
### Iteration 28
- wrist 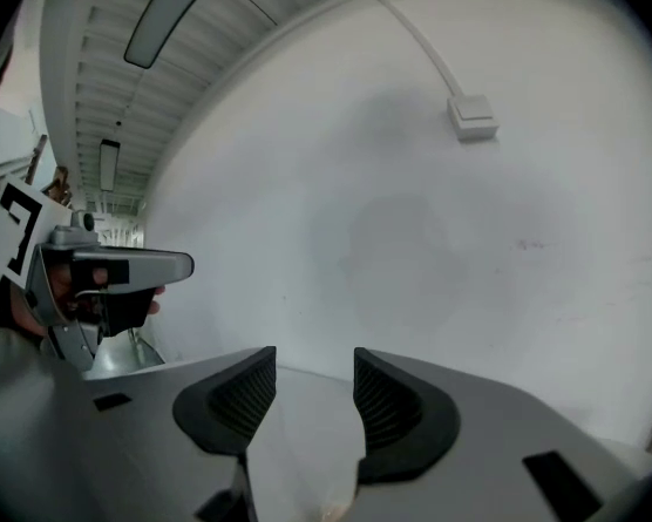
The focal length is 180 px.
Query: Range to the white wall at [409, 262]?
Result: 13.7 inches

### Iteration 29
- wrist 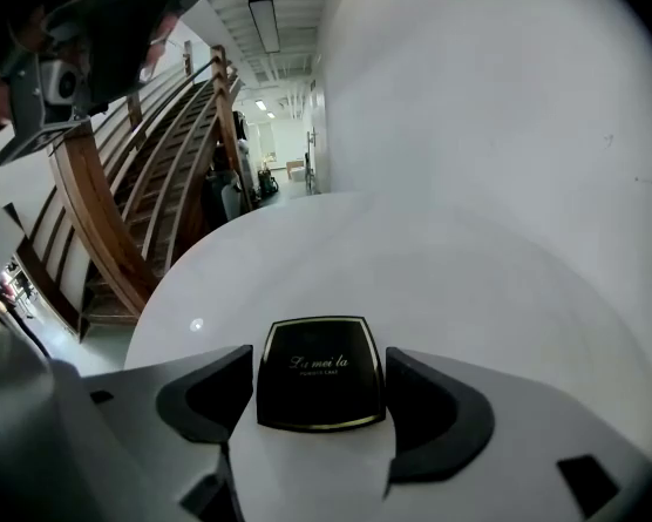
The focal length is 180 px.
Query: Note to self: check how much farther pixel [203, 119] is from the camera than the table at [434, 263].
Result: 55.7 inches
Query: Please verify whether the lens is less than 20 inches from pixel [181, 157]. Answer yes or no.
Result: no
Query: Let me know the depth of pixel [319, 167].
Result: 111.2 inches
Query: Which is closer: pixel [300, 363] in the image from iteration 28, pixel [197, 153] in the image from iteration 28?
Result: pixel [300, 363] in the image from iteration 28
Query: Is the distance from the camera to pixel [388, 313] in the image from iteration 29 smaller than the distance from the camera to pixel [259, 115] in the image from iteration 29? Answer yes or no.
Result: yes
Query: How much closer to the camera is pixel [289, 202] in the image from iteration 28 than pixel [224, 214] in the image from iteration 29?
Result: 55.5 inches
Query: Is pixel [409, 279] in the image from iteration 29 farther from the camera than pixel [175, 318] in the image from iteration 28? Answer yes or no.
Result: no
